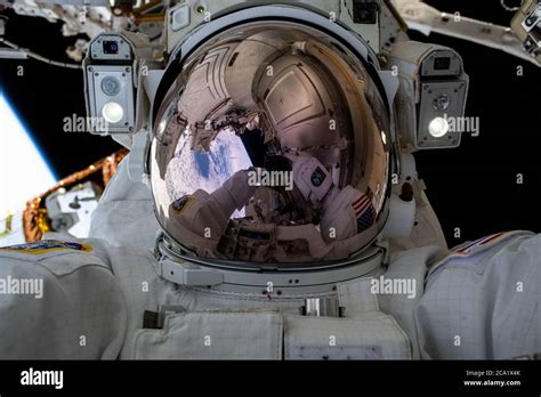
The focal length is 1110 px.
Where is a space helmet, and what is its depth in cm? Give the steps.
Location: (269, 146)
Opposite edges: (183, 256), (345, 46)
Apparent size = sqrt((345 - 183)^2 + (256 - 46)^2) = 265 px
Actual size: about 33.0 cm
Distance from the camera = focal length * actual size / apparent size = 1110 * 33.0 / 265 = 138.2 cm
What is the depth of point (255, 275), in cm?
138.9
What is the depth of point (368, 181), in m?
1.404
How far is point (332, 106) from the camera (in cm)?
138.2
